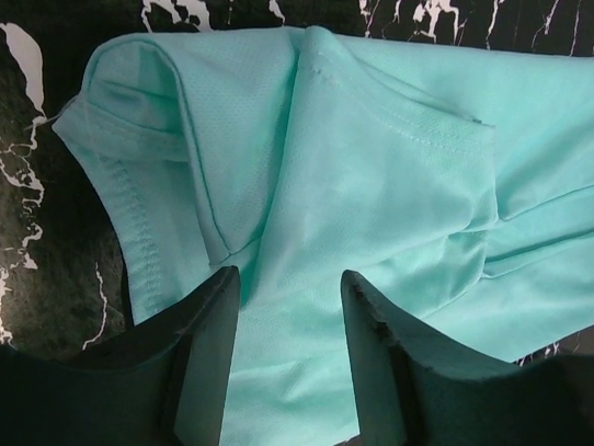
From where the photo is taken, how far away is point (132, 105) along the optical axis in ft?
0.478

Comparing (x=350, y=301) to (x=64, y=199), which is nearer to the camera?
(x=350, y=301)

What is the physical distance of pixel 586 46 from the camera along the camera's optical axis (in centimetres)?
27.7

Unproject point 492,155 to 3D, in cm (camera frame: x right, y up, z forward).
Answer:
(10.5, 3.6, 22.9)

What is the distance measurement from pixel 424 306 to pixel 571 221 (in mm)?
163

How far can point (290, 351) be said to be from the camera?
21.8 cm

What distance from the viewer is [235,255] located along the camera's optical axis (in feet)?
0.526

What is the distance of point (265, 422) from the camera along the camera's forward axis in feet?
0.746

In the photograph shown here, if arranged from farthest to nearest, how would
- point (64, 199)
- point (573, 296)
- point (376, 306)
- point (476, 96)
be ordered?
point (573, 296) → point (476, 96) → point (64, 199) → point (376, 306)

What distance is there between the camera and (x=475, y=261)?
26.5 cm

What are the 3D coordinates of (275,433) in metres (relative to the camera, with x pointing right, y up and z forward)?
(-0.012, -0.117, 0.234)

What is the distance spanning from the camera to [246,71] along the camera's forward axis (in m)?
0.152

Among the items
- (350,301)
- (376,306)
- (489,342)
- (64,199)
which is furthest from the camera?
(489,342)

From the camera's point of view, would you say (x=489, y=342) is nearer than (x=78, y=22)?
No

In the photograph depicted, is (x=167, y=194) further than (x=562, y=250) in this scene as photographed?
No

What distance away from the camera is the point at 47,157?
149 millimetres

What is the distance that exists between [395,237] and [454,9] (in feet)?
0.396

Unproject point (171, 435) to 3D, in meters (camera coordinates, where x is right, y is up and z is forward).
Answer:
(-0.022, -0.038, 0.074)

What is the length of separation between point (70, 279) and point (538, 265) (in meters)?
0.314

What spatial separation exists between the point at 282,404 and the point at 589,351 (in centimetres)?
38.7

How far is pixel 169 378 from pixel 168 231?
0.352 ft

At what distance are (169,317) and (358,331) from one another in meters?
0.052

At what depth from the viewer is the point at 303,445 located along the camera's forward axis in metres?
0.241
